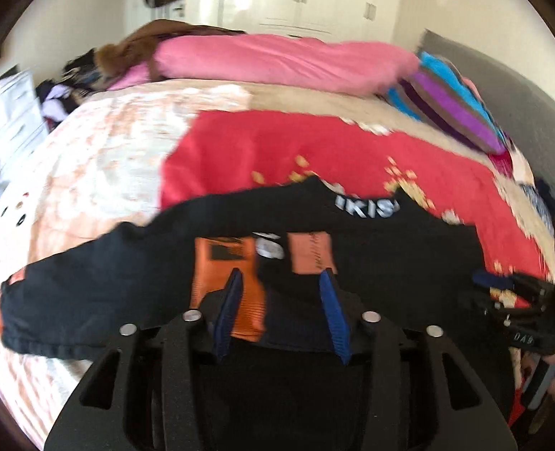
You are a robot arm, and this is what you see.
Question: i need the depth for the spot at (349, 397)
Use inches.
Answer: 4.9 in.

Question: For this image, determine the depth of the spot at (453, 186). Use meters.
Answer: 0.338 m.

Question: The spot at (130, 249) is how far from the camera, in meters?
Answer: 0.174 m.

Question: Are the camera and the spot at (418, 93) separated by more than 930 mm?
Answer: No.

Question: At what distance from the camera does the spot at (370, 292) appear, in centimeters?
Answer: 18.5 cm.

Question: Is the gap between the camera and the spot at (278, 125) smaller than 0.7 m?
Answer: Yes.

